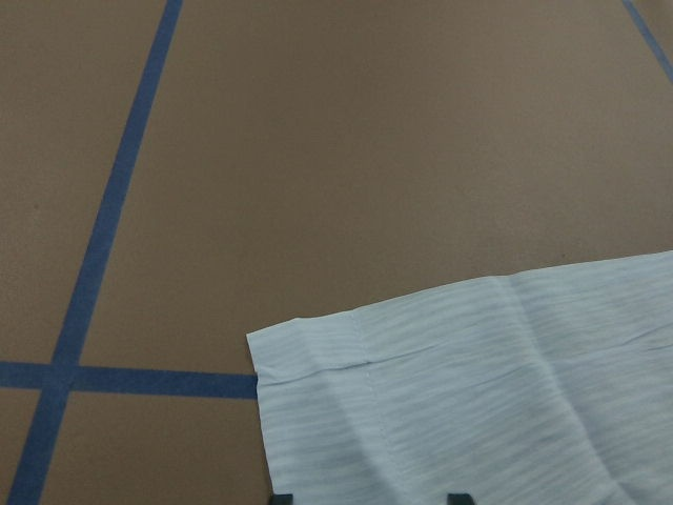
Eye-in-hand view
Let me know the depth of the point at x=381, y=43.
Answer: 347 mm.
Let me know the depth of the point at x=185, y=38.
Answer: 308 mm.
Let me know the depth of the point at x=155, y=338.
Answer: 201 mm.
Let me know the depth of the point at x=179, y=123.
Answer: 268 mm.
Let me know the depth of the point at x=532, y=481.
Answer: 198 mm.
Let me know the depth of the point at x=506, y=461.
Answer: 200 mm.
